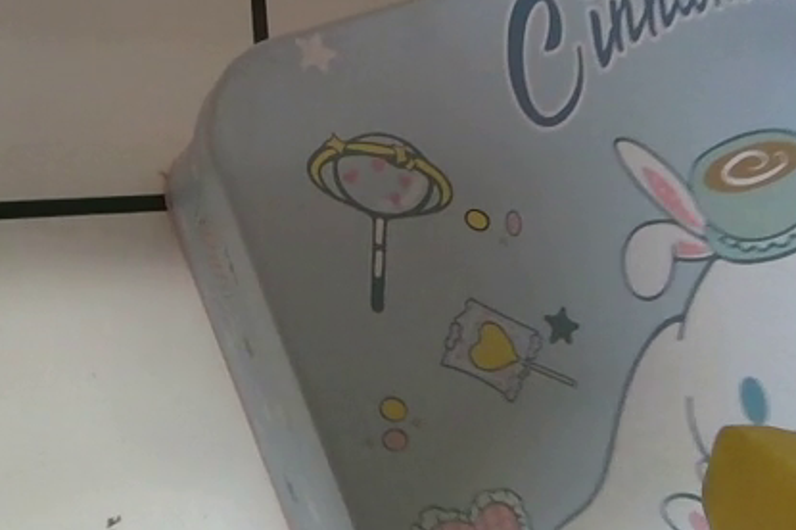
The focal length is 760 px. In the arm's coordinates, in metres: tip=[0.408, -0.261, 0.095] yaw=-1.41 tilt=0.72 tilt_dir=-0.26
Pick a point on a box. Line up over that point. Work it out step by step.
Box: at (538, 227)
Where the gripper would land: (308, 449)
Offset right in the picture ≈ 0.037 m
Offset up in the picture ≈ 0.032 m
Picture right, in the arm's axes = (cos(yaw), sin(yaw)) = (cos(-1.41), sin(-1.41)) = (0.160, -0.987)
Picture up, in the arm's axes = (-sin(yaw), cos(yaw)) = (0.987, 0.160)
Move = offset right · picture right + offset up · picture up = 0.037 · (0.160, -0.987) + 0.032 · (0.987, 0.160) = (0.038, -0.031) m
Target = tip + move = (0.408, -0.261) + (0.038, -0.031) = (0.446, -0.292) m
Distance to move = √(0.038² + (-0.031)²) = 0.049 m
Lined up before the move (within 0.02 m)? 0.049 ≥ 0.02, so no
